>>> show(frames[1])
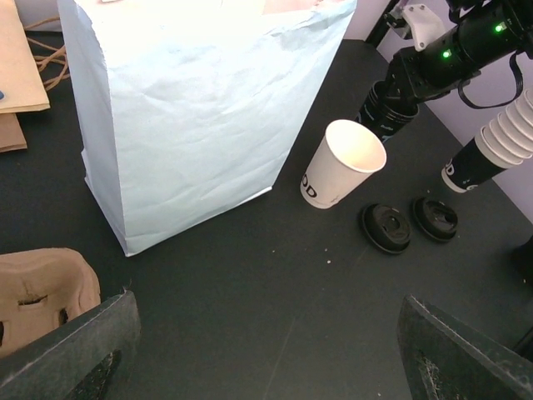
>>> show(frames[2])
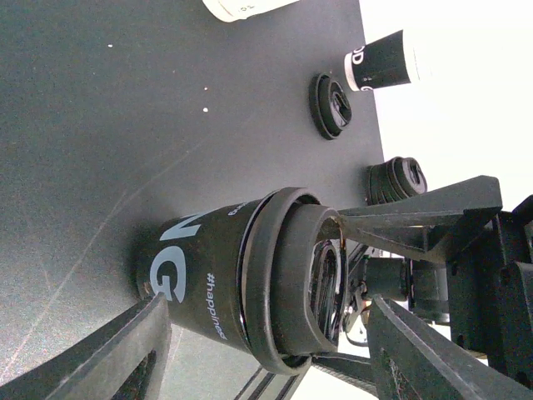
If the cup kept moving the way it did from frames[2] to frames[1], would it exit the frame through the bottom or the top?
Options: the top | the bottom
the bottom
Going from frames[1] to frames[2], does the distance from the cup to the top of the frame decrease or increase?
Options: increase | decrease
decrease
